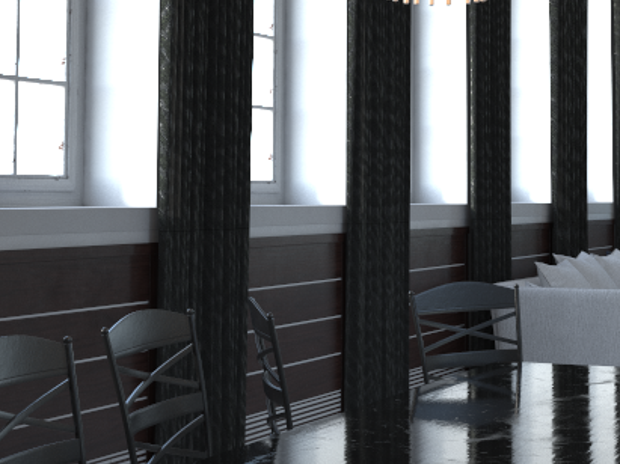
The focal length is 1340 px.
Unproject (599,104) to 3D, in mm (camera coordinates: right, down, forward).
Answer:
(2312, -1010, 10506)

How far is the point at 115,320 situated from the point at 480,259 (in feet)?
10.8

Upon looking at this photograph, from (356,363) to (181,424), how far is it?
1.43 m

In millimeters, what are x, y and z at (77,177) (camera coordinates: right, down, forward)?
(-883, -215, 5202)

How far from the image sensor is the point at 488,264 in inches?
308

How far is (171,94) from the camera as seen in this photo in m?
4.99

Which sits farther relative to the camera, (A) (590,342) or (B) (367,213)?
(A) (590,342)

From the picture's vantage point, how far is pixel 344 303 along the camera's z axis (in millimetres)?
6419

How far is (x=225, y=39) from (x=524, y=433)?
2.61 m

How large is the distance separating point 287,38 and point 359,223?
0.99 m

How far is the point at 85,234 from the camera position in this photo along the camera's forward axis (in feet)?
15.5

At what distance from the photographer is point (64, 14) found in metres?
5.12

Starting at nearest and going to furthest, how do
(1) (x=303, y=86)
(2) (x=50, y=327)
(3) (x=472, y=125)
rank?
(2) (x=50, y=327)
(1) (x=303, y=86)
(3) (x=472, y=125)

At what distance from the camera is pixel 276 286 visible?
5865 mm

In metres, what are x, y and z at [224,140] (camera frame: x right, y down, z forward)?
(-0.34, -0.36, 5.31)

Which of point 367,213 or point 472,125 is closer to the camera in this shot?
point 367,213

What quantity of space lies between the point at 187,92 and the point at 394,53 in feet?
6.21

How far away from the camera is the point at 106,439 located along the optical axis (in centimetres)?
485

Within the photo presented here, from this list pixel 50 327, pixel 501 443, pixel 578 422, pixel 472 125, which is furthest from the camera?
pixel 472 125

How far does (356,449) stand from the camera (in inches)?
118

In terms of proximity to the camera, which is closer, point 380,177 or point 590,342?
point 380,177

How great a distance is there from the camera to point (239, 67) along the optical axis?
5.44 m

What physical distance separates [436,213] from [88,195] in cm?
265
